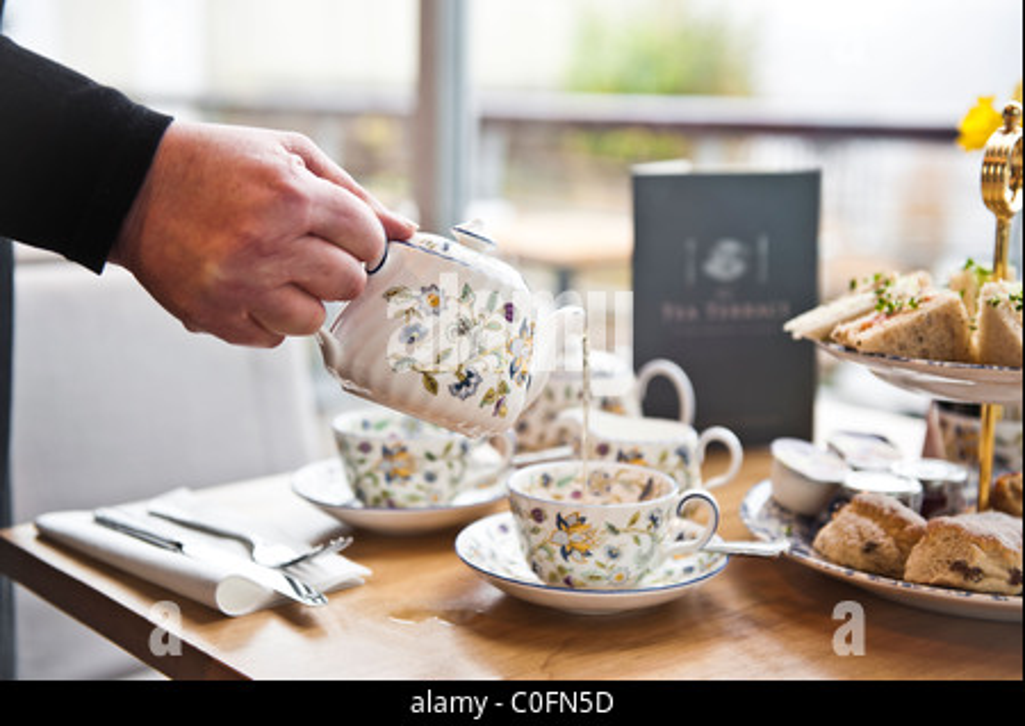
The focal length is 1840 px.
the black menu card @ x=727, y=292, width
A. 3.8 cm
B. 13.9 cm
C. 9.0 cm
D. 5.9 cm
B.
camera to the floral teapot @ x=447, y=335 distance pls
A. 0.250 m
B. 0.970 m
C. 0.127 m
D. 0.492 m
B.
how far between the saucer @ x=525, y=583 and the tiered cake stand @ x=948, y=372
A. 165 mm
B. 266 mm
B.
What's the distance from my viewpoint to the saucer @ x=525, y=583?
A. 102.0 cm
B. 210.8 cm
A.
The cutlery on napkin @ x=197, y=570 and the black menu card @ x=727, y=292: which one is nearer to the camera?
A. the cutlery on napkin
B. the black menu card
A.
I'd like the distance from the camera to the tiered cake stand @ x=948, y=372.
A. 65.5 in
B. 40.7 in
B.
